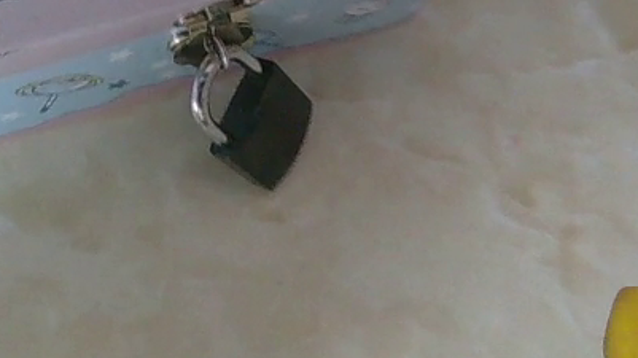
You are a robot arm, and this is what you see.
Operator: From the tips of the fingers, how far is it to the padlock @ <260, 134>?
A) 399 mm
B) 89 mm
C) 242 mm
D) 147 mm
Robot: B
